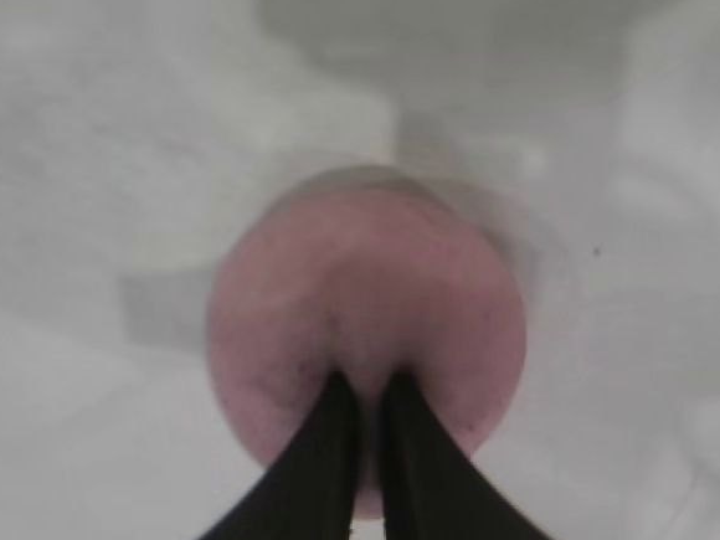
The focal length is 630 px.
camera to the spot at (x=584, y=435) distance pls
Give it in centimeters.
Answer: 17.1cm
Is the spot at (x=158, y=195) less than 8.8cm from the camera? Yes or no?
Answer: no
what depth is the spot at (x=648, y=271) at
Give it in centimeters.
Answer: 15.4cm
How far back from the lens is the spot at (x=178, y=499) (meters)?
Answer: 0.203m
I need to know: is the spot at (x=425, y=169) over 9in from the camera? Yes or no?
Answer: no
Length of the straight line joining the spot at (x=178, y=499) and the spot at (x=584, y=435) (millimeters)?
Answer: 124mm
